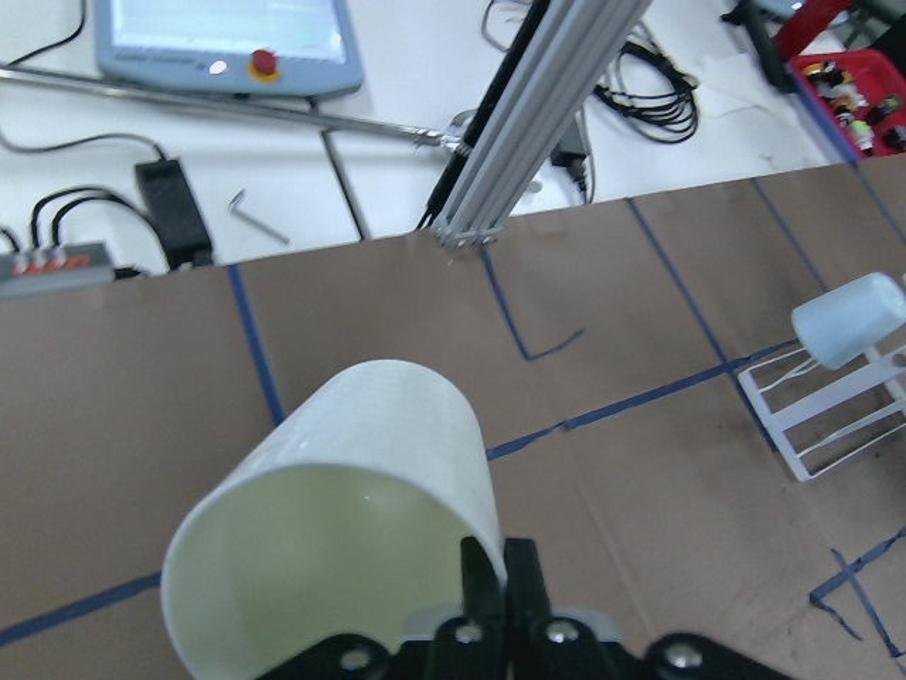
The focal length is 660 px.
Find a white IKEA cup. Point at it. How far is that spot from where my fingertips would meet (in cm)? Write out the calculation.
Where the fingertips would meet: at (507, 578), depth ≈ 16.0 cm
White IKEA cup: at (838, 325), depth ≈ 65.0 cm
Forward = object depth − fingertip depth = 65.0 − 16.0 = 49.0 cm
Right of the fingertips ≈ 36.6 cm
Down from the fingertips ≈ -7.5 cm
Total distance = √(forward² + right² + down²) = √(49.0² + 36.6² + (-7.5)²) = 61.6 cm
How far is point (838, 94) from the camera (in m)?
1.217
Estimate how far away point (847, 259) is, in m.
0.917
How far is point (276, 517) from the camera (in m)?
0.198
